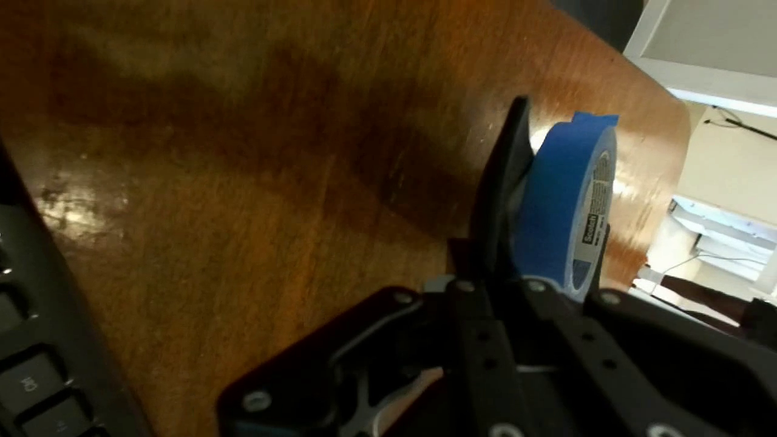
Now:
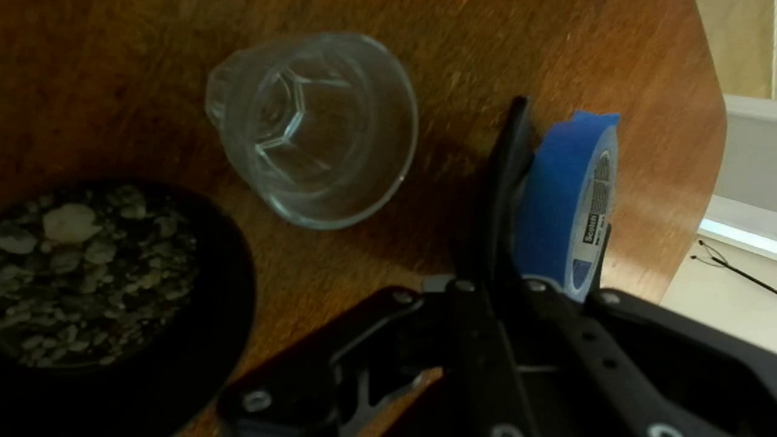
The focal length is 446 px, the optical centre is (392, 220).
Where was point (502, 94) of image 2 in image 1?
hidden
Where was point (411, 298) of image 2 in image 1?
on the gripper
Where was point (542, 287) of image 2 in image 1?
on the gripper
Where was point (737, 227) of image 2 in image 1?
[739, 99]
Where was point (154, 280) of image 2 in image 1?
out of view
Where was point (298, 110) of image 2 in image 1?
hidden
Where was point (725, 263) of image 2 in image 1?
[734, 122]
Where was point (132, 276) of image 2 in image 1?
out of view
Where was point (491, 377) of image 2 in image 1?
on the gripper
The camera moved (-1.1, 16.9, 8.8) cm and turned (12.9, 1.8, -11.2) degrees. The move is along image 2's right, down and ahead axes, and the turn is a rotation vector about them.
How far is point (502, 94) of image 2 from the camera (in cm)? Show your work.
Same point in image 1: hidden, so can't triangulate
Depth by eye ≈ 23.8 cm
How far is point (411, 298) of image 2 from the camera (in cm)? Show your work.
Same point in image 1: it moves with the camera, so can't triangulate
Depth by eye ≈ 12.0 cm
